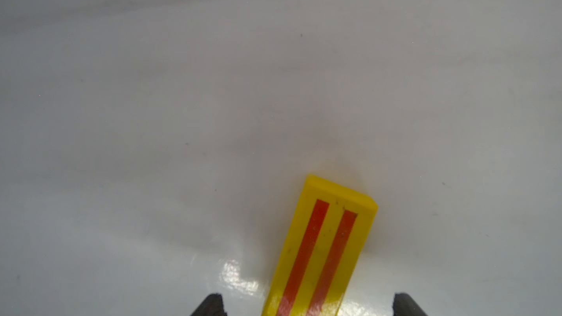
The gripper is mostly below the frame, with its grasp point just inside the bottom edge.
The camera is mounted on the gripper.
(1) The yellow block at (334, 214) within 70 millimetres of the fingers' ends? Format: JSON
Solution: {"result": true}
